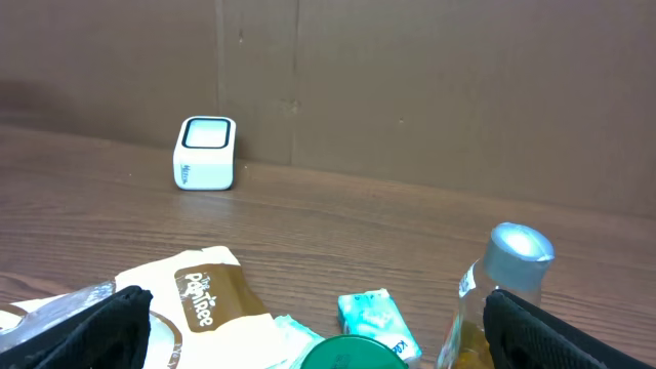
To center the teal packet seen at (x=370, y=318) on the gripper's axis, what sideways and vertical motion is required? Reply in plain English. It's 0.039m to the right and 0.158m down.
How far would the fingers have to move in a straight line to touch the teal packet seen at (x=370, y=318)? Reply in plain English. About 0.217m straight-line.
